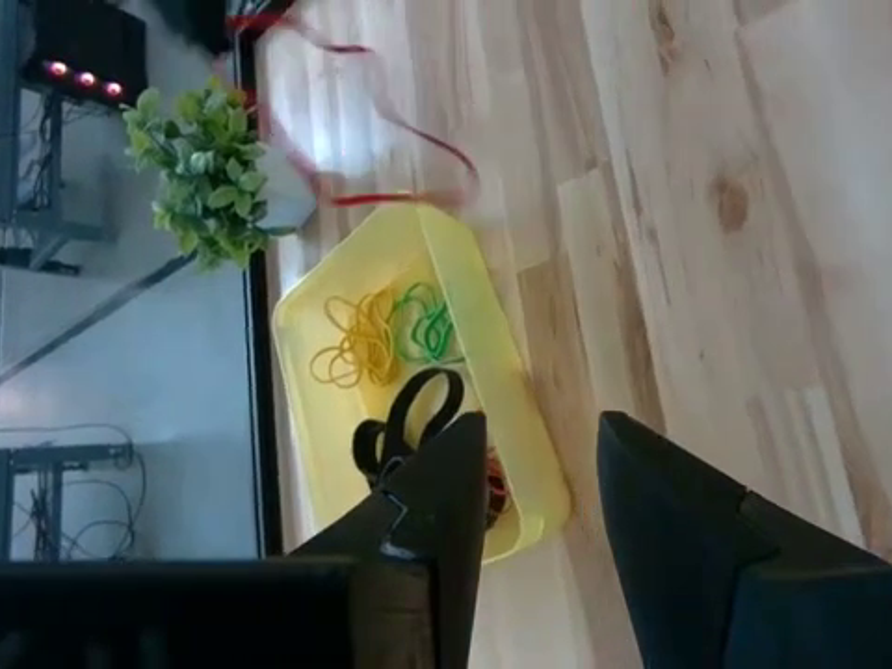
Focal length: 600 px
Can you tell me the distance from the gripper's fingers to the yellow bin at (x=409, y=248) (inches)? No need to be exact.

Estimated at 15 inches.

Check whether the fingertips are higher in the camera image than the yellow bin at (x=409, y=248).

No.

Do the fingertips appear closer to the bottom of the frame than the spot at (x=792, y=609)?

No.

